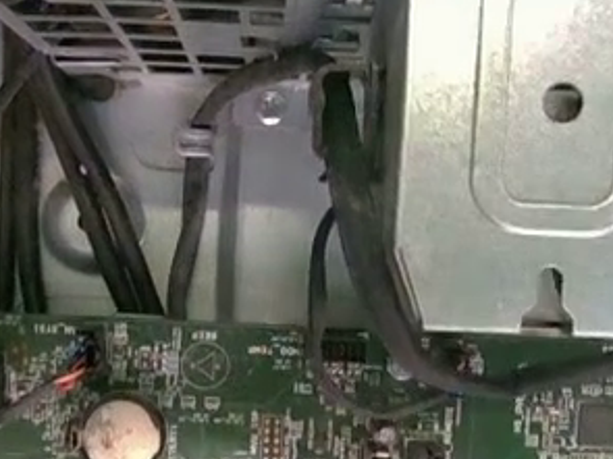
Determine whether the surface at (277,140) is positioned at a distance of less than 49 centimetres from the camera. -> yes
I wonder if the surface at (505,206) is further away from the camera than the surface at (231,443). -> no
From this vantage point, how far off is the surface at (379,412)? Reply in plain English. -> The surface at (379,412) lies at roughly 21.0 centimetres from the camera.
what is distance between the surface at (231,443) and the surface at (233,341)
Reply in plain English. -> The surface at (231,443) and the surface at (233,341) are 2.7 centimetres apart.
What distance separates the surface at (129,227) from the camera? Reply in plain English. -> From the lens, the surface at (129,227) is about 22.2 centimetres away.
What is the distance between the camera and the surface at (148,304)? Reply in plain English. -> The camera's distance to the surface at (148,304) comes out to 22.2 centimetres.
